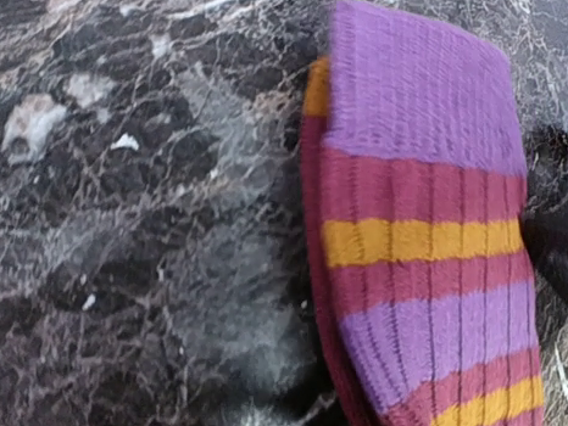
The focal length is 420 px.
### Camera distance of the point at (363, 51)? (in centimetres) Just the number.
9.3

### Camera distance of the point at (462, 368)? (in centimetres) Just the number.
10.1

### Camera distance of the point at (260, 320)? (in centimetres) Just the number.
9.6

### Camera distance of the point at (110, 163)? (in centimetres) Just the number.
8.6

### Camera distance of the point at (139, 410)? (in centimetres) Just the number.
8.3

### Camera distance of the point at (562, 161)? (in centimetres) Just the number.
14.9

